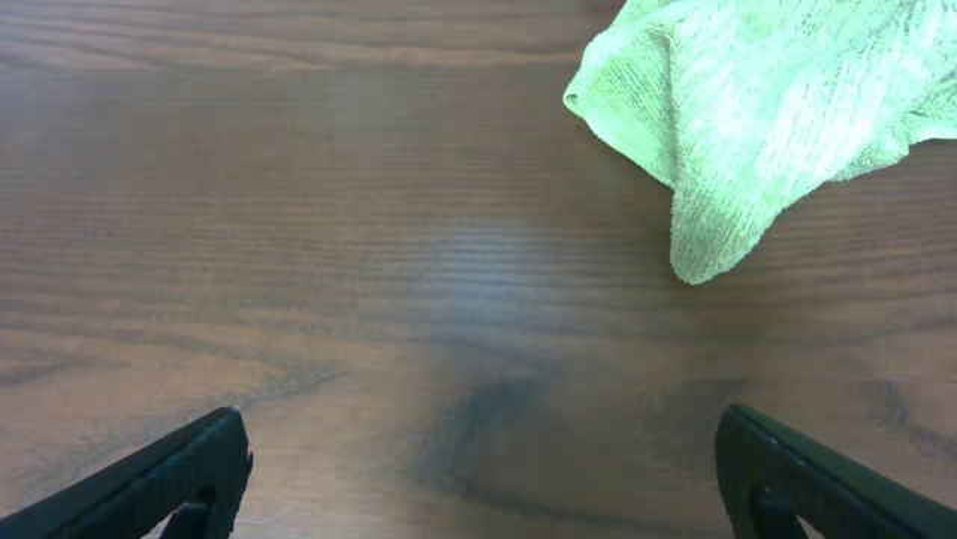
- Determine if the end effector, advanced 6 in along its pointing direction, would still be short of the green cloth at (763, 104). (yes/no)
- no
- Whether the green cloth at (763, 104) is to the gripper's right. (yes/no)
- yes
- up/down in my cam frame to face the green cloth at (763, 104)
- Up, as the camera sees it.
